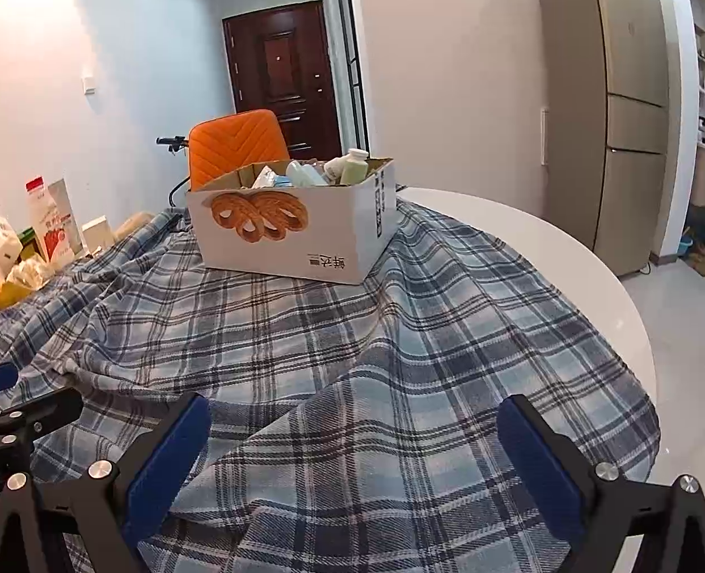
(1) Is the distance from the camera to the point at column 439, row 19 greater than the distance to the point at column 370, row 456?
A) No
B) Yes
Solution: B
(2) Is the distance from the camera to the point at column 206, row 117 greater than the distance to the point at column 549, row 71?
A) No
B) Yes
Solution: B
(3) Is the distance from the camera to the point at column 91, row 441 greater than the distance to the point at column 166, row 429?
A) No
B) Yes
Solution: B
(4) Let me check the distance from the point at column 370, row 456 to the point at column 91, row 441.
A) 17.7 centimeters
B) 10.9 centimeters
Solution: A
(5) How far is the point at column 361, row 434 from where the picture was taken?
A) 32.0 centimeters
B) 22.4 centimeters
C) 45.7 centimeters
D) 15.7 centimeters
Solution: D
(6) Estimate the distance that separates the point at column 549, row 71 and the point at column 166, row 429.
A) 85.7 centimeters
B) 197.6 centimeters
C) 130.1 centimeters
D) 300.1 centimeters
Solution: B
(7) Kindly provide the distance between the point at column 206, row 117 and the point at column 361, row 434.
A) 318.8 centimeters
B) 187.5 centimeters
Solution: A
